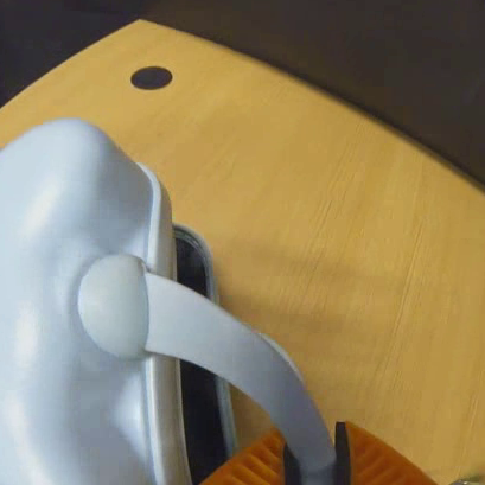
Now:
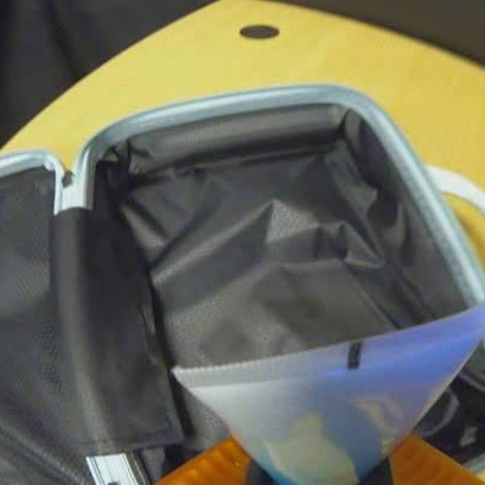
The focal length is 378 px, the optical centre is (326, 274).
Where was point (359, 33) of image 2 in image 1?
[259, 78]
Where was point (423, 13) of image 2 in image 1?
[329, 61]
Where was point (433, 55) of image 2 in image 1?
[331, 105]
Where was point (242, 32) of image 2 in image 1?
[135, 77]
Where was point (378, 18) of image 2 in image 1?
[283, 60]
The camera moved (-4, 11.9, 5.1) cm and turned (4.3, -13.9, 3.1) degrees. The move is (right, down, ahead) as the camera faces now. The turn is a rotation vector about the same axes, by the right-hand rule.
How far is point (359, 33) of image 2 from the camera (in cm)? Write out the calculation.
Same point in image 1: (259, 78)
Lens distortion: too large to triangulate
Depth by eye ≈ 44.1 cm
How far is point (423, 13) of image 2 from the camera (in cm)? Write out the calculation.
Same point in image 1: (329, 61)
Lens distortion: too large to triangulate
Depth by eye ≈ 39.9 cm
